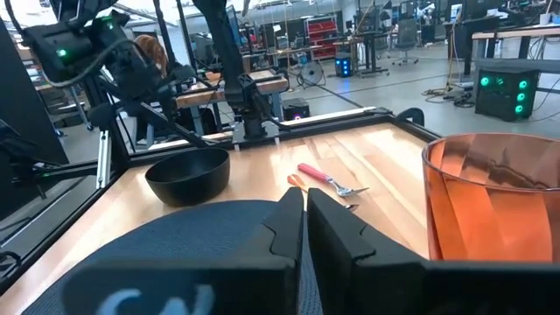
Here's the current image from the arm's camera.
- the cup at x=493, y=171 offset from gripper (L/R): right by 153 millimetres
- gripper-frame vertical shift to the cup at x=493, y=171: down by 30 millimetres
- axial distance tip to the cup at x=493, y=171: 101 millimetres
